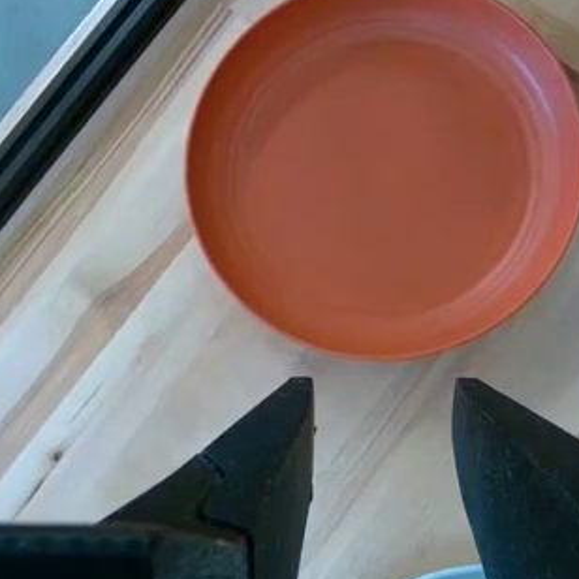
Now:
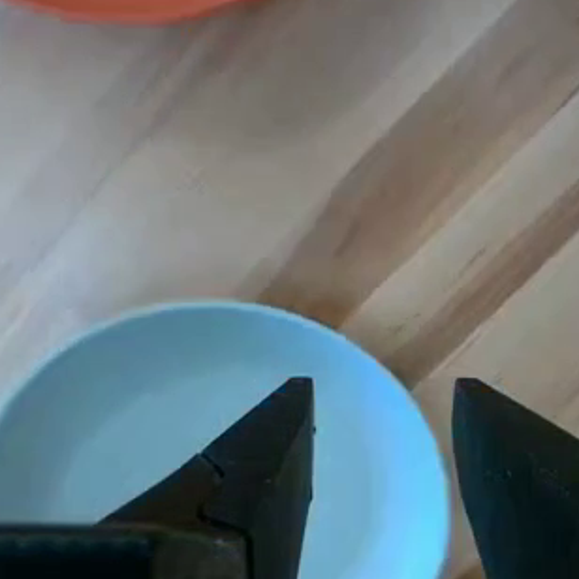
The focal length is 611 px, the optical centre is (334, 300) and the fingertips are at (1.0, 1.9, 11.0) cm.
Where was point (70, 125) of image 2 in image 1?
[350, 430]
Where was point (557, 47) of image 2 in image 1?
out of view
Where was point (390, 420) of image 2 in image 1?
out of view
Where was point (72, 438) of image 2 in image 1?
out of view
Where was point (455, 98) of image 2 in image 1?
out of view
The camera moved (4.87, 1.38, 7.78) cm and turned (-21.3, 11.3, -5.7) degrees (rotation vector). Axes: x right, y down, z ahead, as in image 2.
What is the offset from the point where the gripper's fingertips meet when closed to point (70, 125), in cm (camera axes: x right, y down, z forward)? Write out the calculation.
Match in image 1: (350, 430)
Lens distortion: small
Without the rotation = (350, 430) rotated by (21.3, -11.3, 5.7) degrees = (226, 195)
Disparity in x = 226 - 70 = 156 px
Pixels from centre = 226 - 334 = -108 px
Depth = (focal length * move right - pixels from centre * move ahead) / disparity = (611 * 4.87 - (-108) * 7.78) / 156 = (2975.57 - (-840.24)) / 156 = 3815.81 / 156 = 24.5 cm
Right of the camera = (x - centre x) * depth / focal length = (70 - 334) * 24.5 / 611 = -10.6 cm
Down from the camera = (y - centre y) * depth / focal length = (125 - 300) * 24.5 / 611 = -7.0 cm
From the fingertips = (right, down, depth) - fingertips = (-10.6, -7.0, 24.5) - (1.0, 1.9, 11.0) = (-11.6, -8.9, 13.5) cm
Would the fingertips close on that exact spot? no
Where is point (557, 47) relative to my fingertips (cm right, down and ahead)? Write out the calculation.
Match in image 1: out of view, so can't triangulate
Estimated depth: about 24.3 cm
Right of the camera = (x - centre x) * depth / focal length = (557 - 334) * 24.3 / 611 = 8.9 cm
Down from the camera = (y - centre y) * depth / focal length = (47 - 300) * 24.3 / 611 = -10.1 cm
From the fingertips = (right, down, depth) - fingertips = (8.9, -10.1, 24.3) - (1.0, 1.9, 11.0) = (7.9, -12.0, 13.3) cm
Would the fingertips close on that exact spot? no
